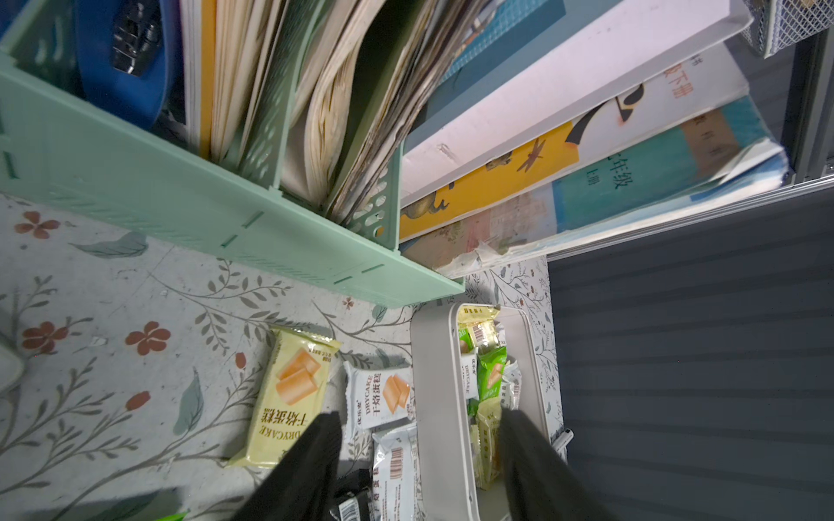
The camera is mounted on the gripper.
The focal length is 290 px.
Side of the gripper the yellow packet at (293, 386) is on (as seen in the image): left
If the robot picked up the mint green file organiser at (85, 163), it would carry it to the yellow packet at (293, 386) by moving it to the right in the frame.
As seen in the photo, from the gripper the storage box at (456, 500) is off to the right.
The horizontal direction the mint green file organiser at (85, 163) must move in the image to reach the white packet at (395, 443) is right.
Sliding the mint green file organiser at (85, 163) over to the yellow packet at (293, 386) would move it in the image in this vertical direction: down.
